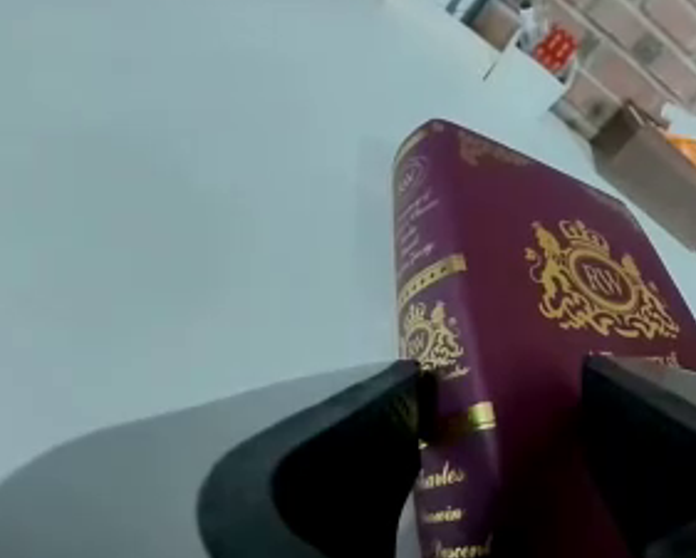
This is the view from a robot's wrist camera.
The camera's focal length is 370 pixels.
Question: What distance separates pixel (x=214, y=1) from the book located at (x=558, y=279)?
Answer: Between pixel (x=214, y=1) and the book located at (x=558, y=279), the distance is 301 millimetres.

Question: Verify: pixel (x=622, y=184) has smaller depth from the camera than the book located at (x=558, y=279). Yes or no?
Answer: no

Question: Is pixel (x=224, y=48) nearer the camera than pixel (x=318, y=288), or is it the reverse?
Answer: In this photo, of pixel (x=224, y=48) and pixel (x=318, y=288), the one closer to the camera is pixel (x=318, y=288).

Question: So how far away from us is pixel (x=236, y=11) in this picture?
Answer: In camera coordinates, pixel (x=236, y=11) has a depth of 251 millimetres.

